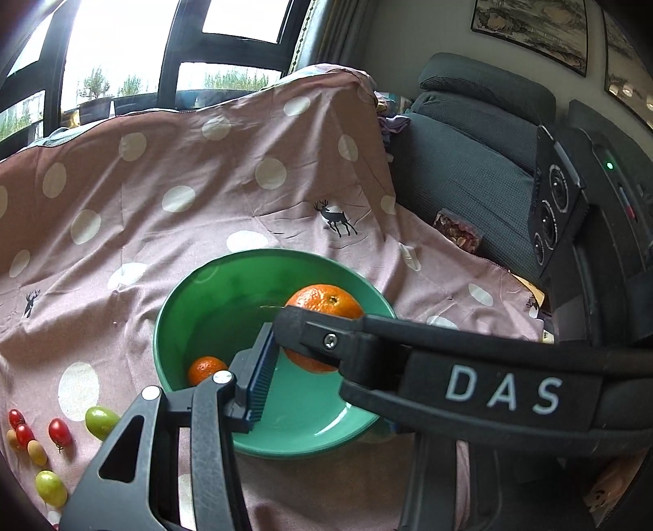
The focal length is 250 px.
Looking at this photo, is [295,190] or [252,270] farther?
[295,190]

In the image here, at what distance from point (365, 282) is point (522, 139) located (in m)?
0.791

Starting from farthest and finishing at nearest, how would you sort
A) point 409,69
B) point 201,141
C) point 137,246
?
point 409,69 → point 201,141 → point 137,246

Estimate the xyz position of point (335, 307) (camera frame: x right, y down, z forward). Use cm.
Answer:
(0.4, 1.9, 11.9)

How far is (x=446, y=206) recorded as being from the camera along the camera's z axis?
57.6 centimetres

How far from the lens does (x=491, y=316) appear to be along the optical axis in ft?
1.323

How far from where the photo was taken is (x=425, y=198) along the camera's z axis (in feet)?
1.989

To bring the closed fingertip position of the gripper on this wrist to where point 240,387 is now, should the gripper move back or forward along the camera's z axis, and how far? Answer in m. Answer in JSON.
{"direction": "back", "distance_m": 0.058}

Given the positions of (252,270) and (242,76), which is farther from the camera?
(242,76)

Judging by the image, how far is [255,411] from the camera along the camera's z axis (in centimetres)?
7.1

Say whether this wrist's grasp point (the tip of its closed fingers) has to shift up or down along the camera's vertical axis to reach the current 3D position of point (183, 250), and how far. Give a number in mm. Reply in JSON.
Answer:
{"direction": "up", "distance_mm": 61}

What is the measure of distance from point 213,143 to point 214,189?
0.383 ft

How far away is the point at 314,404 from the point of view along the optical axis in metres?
0.212

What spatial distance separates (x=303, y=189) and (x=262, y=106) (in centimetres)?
25.4

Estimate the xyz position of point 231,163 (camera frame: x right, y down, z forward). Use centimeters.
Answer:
(-20.5, -22.1, 47.4)

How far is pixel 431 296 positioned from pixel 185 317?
37.7cm

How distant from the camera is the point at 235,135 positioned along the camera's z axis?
478mm

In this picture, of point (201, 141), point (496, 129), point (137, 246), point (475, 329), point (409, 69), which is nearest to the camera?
point (137, 246)

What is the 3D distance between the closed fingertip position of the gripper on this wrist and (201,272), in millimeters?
153

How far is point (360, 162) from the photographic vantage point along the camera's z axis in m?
0.559

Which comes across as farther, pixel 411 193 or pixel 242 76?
pixel 242 76

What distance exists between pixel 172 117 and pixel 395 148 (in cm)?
62.2

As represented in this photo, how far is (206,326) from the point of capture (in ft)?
0.770

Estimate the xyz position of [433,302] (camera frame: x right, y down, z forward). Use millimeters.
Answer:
(179, 59, 396)

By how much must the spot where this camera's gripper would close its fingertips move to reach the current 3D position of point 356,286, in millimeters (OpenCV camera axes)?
(31, -15, 126)

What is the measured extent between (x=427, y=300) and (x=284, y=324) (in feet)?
1.149

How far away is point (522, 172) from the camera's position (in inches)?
21.22
